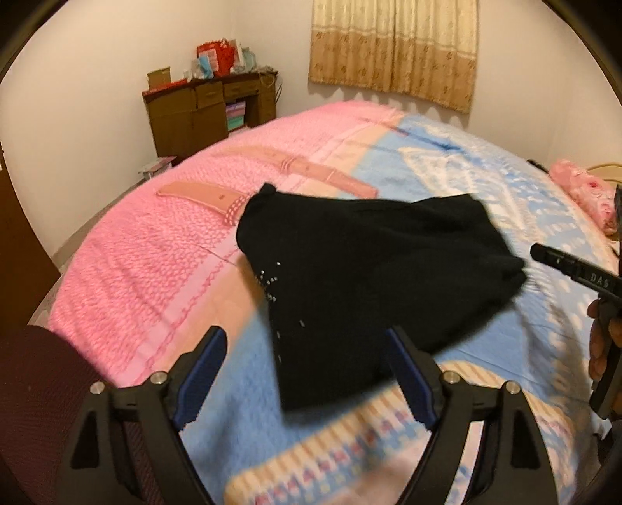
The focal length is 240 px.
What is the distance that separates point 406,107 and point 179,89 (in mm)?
1863

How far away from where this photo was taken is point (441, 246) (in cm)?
19.3

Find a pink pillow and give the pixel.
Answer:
(587,194)

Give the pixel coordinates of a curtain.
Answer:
(393, 47)

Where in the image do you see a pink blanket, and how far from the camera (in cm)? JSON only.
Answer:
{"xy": [156, 249], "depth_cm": 21.3}

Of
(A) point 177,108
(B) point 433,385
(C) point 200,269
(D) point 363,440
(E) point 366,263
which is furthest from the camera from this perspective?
(A) point 177,108

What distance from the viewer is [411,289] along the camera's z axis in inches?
6.38

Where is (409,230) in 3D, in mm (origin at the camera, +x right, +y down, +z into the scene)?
(98, -32, 205)

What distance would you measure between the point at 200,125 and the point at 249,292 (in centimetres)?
164.6

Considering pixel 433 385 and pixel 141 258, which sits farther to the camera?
pixel 141 258

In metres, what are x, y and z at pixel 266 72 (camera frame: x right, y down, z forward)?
(-0.349, -1.795, 1.645)

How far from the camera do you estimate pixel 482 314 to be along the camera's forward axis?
160mm

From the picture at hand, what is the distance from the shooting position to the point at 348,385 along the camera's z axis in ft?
0.415

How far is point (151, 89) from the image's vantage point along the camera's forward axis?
1.159m

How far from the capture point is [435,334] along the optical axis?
0.462 ft

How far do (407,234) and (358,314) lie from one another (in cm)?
9.9

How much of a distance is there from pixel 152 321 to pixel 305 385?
13.8 centimetres

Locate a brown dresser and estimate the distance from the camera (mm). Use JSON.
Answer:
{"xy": [210, 109], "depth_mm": 1320}

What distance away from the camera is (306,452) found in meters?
0.123

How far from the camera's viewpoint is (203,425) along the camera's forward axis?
127 mm

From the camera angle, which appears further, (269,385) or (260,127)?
(260,127)
